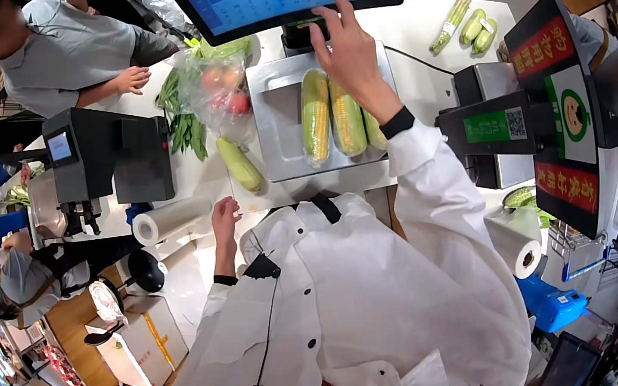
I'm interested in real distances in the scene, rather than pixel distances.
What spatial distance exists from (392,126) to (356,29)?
15.4 cm

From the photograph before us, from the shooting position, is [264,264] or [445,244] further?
[264,264]

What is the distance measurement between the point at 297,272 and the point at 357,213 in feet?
0.46

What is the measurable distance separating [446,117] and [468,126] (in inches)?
4.65

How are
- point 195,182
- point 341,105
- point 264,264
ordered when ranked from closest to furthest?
1. point 264,264
2. point 341,105
3. point 195,182

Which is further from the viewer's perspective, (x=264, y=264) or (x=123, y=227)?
(x=123, y=227)

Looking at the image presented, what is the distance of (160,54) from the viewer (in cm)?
95.2

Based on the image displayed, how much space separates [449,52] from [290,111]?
58.2cm

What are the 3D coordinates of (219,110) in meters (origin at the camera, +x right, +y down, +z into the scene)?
(-0.242, -0.223, 0.664)

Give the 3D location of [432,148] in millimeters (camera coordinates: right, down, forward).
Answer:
(183, -63, 356)

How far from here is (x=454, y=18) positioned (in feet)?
2.12

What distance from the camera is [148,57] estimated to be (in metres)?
0.90

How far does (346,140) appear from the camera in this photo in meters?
0.56

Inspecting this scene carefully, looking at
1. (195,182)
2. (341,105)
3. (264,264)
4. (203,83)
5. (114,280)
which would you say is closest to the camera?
(264,264)

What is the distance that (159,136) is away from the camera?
0.73 m

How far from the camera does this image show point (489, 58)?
0.68 meters

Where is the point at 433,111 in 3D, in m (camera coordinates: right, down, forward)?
(0.392, -0.247, 0.731)

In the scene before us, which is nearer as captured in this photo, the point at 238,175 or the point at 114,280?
the point at 238,175

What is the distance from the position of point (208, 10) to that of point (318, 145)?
359mm

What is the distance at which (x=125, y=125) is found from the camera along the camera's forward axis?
0.54 meters

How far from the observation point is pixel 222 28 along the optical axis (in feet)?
1.26

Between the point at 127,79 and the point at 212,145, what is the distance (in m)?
0.44

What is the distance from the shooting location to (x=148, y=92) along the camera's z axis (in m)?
0.76
